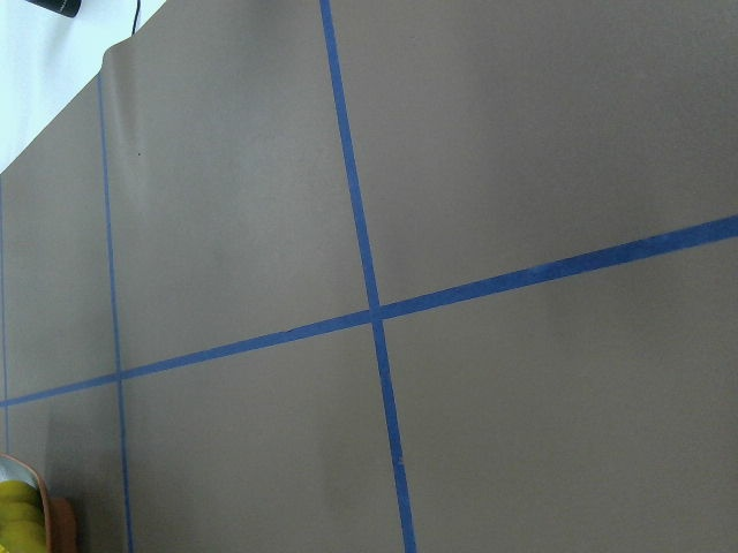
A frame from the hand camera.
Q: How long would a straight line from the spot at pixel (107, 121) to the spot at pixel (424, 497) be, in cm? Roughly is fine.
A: 60 centimetres
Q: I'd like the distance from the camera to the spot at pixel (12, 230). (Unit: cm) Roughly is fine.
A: 89 centimetres
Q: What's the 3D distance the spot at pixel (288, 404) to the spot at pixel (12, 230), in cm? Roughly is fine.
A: 72 centimetres
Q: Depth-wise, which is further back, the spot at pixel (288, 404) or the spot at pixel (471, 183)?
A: the spot at pixel (288, 404)
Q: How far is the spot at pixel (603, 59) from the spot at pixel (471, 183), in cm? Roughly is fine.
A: 10 centimetres
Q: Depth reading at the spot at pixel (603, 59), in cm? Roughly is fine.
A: 29 centimetres
